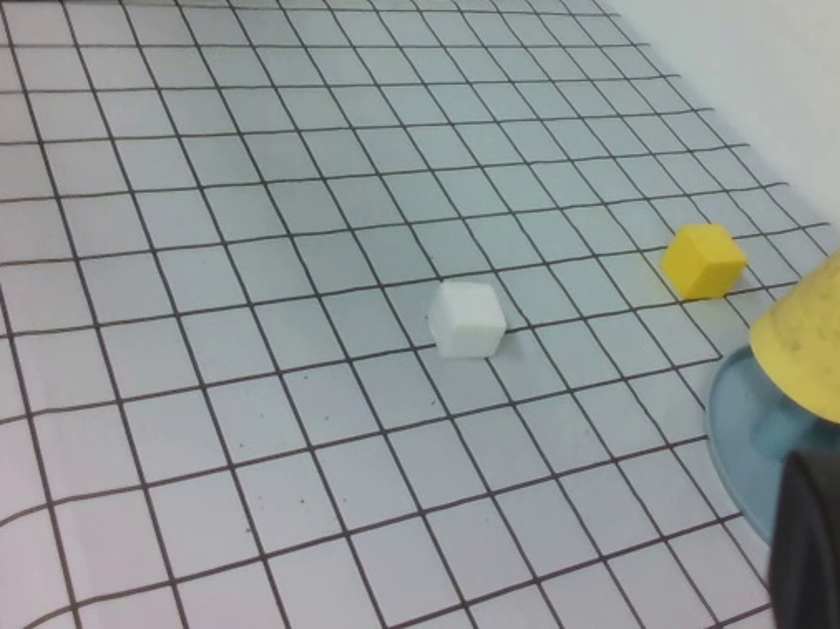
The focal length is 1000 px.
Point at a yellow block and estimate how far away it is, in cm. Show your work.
Pixel: (704, 263)
Endpoints: (672, 284), (732, 239)
Apparent span = √((732 − 672)² + (284 − 239)²) = 75 px
True span ≈ 4.7 cm
Distance from the camera = focal length × true span / apparent span = 1000 × 4.7 / 75 = 62.7 cm
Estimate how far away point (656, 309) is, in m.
0.63
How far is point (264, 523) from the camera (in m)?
0.45
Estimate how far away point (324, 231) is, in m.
0.59
